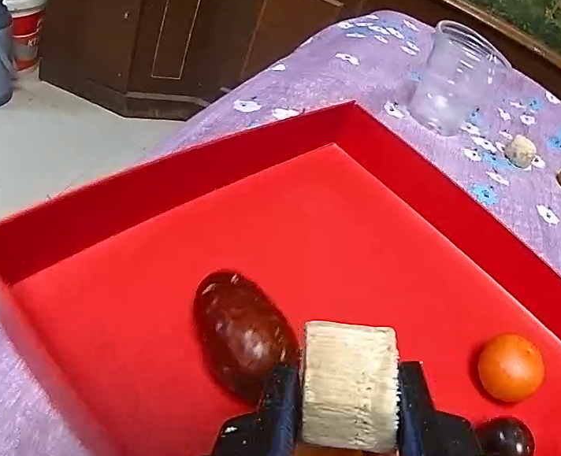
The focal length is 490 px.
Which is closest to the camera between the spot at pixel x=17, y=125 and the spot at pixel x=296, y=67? The spot at pixel x=296, y=67
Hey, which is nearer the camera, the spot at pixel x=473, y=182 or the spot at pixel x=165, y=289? The spot at pixel x=165, y=289
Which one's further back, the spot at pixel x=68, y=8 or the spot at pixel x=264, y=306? The spot at pixel x=68, y=8
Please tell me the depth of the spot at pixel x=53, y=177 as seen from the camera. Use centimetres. 128.2 centimeters
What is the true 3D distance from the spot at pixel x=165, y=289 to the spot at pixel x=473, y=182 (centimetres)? 27.4 centimeters
